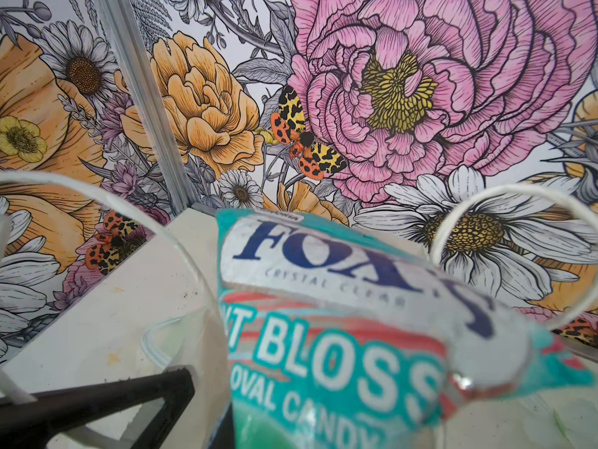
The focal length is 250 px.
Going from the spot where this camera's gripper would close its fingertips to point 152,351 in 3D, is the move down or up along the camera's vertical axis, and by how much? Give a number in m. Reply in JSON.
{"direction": "down", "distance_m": 0.140}

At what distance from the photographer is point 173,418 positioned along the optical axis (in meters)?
0.120

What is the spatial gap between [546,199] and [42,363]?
77.3 centimetres

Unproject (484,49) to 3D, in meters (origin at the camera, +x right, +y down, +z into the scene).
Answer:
(0.200, -0.176, 0.290)

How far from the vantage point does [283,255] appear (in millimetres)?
71

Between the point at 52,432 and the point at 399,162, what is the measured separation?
42.5cm

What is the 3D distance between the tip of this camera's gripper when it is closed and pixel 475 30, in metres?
0.368

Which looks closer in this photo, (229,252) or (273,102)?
(229,252)

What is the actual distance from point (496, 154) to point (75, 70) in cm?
65.5

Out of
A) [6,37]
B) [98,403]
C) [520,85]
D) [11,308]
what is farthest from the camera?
[11,308]

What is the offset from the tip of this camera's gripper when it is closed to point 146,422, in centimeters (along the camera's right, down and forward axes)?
(-7.3, 3.9, 2.8)

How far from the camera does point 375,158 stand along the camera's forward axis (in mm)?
408

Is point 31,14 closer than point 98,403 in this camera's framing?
No

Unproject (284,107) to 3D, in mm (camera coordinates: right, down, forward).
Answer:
(-26, -181, 428)

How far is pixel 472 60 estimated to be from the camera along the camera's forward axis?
300 mm

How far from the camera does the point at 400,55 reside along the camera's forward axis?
0.325 meters

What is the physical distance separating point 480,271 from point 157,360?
1.820 ft

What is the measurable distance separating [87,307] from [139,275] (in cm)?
9.7

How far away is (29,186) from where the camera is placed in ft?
1.306

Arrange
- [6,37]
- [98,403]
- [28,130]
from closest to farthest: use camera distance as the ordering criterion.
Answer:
[98,403] < [6,37] < [28,130]

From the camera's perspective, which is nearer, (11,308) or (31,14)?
(31,14)

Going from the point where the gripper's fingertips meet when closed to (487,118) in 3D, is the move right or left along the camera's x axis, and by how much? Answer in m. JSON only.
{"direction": "right", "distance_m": 0.232}

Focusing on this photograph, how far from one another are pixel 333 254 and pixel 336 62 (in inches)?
14.20

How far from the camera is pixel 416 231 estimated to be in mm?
449

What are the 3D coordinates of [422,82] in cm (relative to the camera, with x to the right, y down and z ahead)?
(15.4, -16.4, 32.9)

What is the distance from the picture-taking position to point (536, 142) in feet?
1.026

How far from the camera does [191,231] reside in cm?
59.4
